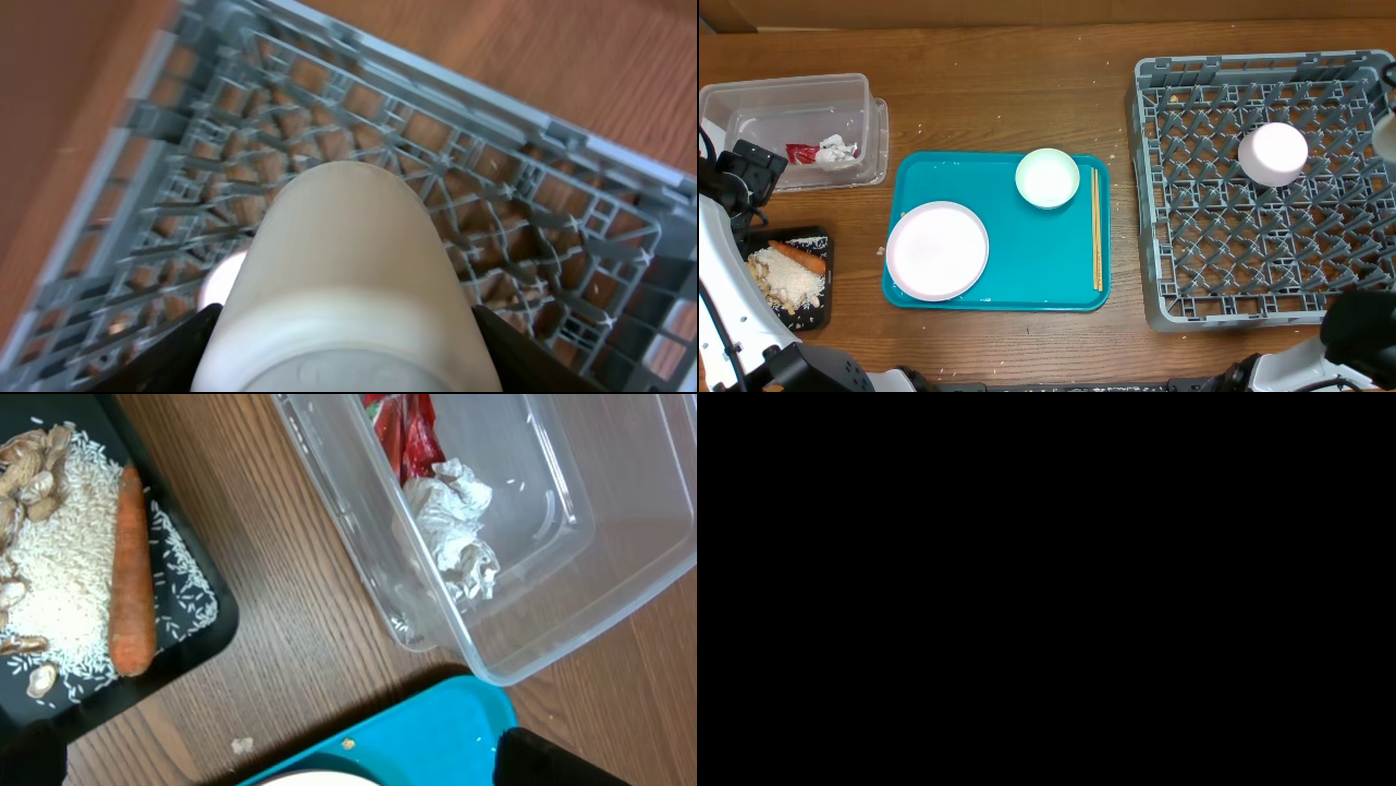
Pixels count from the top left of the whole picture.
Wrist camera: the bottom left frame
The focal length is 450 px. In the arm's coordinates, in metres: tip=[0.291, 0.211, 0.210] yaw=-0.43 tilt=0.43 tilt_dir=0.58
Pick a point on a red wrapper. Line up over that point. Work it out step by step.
Red wrapper: at (406, 416)
Going straight down, the gripper lands at: (205, 606)
Gap right in the picture ≈ 0.126 m
Gap up in the picture ≈ 0.124 m
Picture right, in the arm's axes = (cos(yaw), sin(yaw)) = (cos(-0.43), sin(-0.43)) = (0.909, -0.417)
Picture up, in the arm's axes = (-sin(yaw), cos(yaw)) = (0.417, 0.909)
Move = gap right × picture right + gap up × picture up = 0.126 × (0.909, -0.417) + 0.124 × (0.417, 0.909) = (0.166, 0.060) m
Target = tip + move = (0.291, 0.211) + (0.166, 0.060) = (0.457, 0.271) m
Distance to move = √(0.166² + 0.060²) = 0.177 m
Lined up before the move (within 0.02 m)? 0.177 ≥ 0.02, so no
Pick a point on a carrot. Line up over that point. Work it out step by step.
Carrot: at (125, 571)
Going straight down, the gripper lands at: (205, 606)
Gap right in the picture ≈ -0.048 m
Gap up in the picture ≈ 0.024 m
Picture right, in the arm's axes = (cos(yaw), sin(yaw)) = (cos(-0.43), sin(-0.43)) = (0.909, -0.417)
Picture up, in the arm's axes = (-sin(yaw), cos(yaw)) = (0.417, 0.909)
Move = gap right × picture right + gap up × picture up = -0.048 × (0.909, -0.417) + 0.024 × (0.417, 0.909) = (-0.034, 0.042) m
Target = tip + move = (0.291, 0.211) + (-0.034, 0.042) = (0.257, 0.253) m
Distance to move = √((-0.034)² + 0.042²) = 0.054 m
Lined up before the move (within 0.02 m)? 0.054 ≥ 0.02, so no
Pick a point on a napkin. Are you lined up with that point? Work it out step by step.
Napkin: at (456, 528)
Going straight down, the gripper lands at: (205, 606)
Gap right in the picture ≈ 0.137 m
Gap up in the picture ≈ 0.052 m
Picture right, in the arm's axes = (cos(yaw), sin(yaw)) = (cos(-0.43), sin(-0.43)) = (0.909, -0.417)
Picture up, in the arm's axes = (-sin(yaw), cos(yaw)) = (0.417, 0.909)
Move = gap right × picture right + gap up × picture up = 0.137 × (0.909, -0.417) + 0.052 × (0.417, 0.909) = (0.146, -0.010) m
Target = tip + move = (0.291, 0.211) + (0.146, -0.010) = (0.437, 0.201) m
Distance to move = √(0.146² + (-0.010)²) = 0.146 m
Lined up (within 0.02 m)? 0.146 ≥ 0.02, so no
